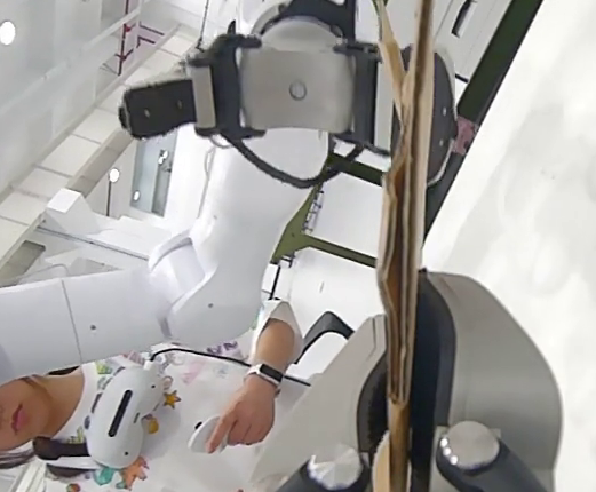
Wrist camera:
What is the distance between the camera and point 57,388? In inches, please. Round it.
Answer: 37 inches
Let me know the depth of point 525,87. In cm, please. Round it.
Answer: 50 centimeters
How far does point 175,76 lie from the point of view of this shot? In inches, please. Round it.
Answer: 10 inches
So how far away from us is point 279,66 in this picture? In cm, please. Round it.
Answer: 28 centimeters
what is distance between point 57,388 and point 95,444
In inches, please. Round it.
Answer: 5 inches
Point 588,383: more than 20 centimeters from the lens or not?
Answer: Yes
